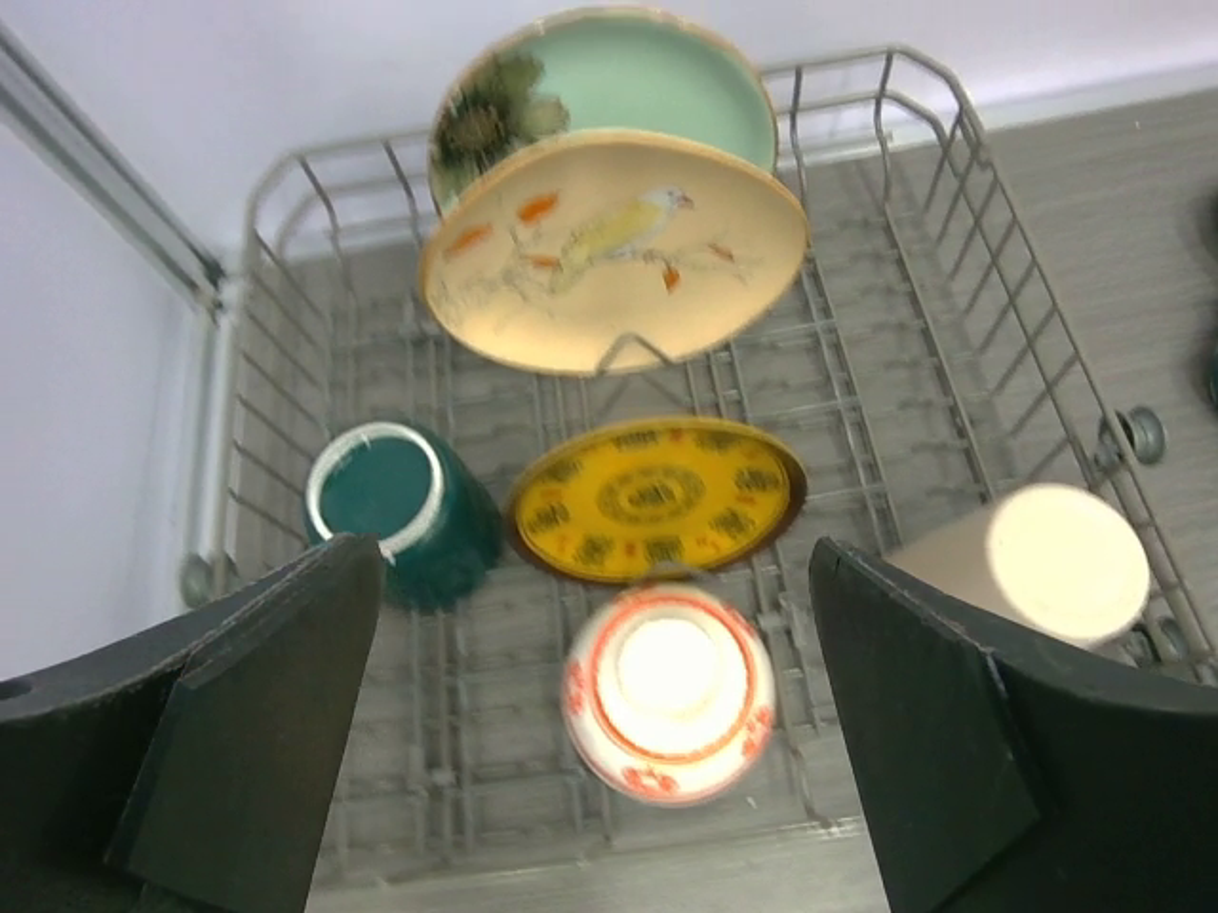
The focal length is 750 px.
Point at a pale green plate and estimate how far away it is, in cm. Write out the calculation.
Position in the image: (632, 67)
Opposite edges: (437, 120), (758, 79)
Size in pixels = √((758 - 437)² + (120 - 79)²) = 324 px
Physical size ≈ 16.7 cm
Distance = focal length · physical size / size in pixels = 750 · 16.7 / 324 = 38.7 cm
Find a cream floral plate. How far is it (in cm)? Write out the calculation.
Position in the image: (602, 236)
Opposite edges: (422, 263), (807, 239)
Size in pixels = √((807 - 422)² + (263 - 239)²) = 386 px
Physical size ≈ 19.5 cm
Distance = focal length · physical size / size in pixels = 750 · 19.5 / 386 = 37.9 cm
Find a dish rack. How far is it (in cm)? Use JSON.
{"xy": [920, 369], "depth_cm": 47.2}
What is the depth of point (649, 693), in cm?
34.9
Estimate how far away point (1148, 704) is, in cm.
6.4
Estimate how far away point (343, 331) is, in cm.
52.7
